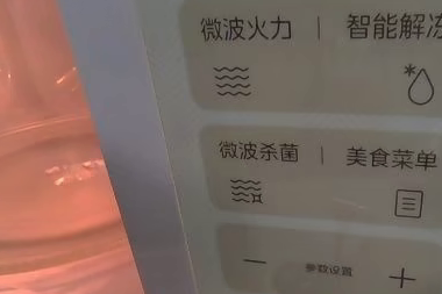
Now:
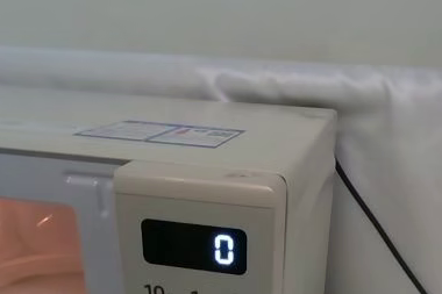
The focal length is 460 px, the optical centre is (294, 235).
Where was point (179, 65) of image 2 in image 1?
out of view
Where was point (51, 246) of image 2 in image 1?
[78, 106]
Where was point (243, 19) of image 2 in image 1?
out of view
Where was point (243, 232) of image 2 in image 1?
out of view
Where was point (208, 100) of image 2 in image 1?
out of view
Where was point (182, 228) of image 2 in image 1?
out of view
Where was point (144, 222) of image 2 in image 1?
out of view
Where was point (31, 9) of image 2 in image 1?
out of view
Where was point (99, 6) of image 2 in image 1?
out of view
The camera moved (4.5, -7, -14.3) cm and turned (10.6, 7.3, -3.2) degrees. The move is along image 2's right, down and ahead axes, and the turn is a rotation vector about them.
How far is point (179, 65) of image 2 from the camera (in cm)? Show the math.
Match in image 1: out of view, so can't triangulate
Estimated depth ≈ 49.1 cm
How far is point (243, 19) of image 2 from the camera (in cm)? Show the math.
Match in image 1: out of view, so can't triangulate
Estimated depth ≈ 55.2 cm
